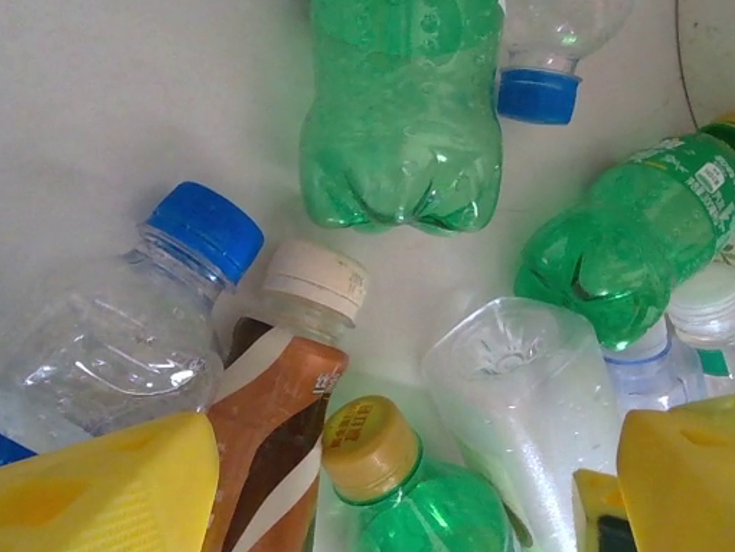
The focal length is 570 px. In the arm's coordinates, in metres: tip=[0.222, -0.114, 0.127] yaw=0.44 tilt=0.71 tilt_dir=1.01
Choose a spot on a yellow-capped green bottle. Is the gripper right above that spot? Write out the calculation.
Yellow-capped green bottle: pixel (428, 521)
Going straight down, the gripper lands at: (238, 329)
Error right in the image ≈ 0.050 m
Error up in the image ≈ -0.067 m
Image right, in the arm's axes = (cos(yaw), sin(yaw)) = (cos(0.44), sin(0.44)) = (0.905, 0.426)
Image up, in the arm's axes = (-sin(yaw), cos(yaw)) = (-0.426, 0.905)
Move = error right × image right + error up × image up = 0.050 × (0.905, 0.426) + (-0.067) × (-0.426, 0.905) = (0.074, -0.039) m
Target = tip + move = (0.222, -0.114) + (0.074, -0.039) = (0.296, -0.153) m
Length of the move = √(0.074² + (-0.039)²) = 0.084 m
Lined up (within 0.02 m)? 0.084 ≥ 0.02, so no
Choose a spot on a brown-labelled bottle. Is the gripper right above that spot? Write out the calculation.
Brown-labelled bottle: pixel (283, 420)
Going straight down, the gripper lands at: (238, 329)
Error right in the image ≈ 0.006 m
Error up in the image ≈ -0.023 m
Image right, in the arm's axes = (cos(yaw), sin(yaw)) = (cos(0.44), sin(0.44)) = (0.905, 0.426)
Image up, in the arm's axes = (-sin(yaw), cos(yaw)) = (-0.426, 0.905)
Move = error right × image right + error up × image up = 0.006 × (0.905, 0.426) + (-0.023) × (-0.426, 0.905) = (0.015, -0.018) m
Target = tip + move = (0.222, -0.114) + (0.015, -0.018) = (0.237, -0.132) m
Length of the move = √(0.015² + (-0.018)²) = 0.023 m
Lined up (within 0.02 m)? 0.023 ≥ 0.02, so no
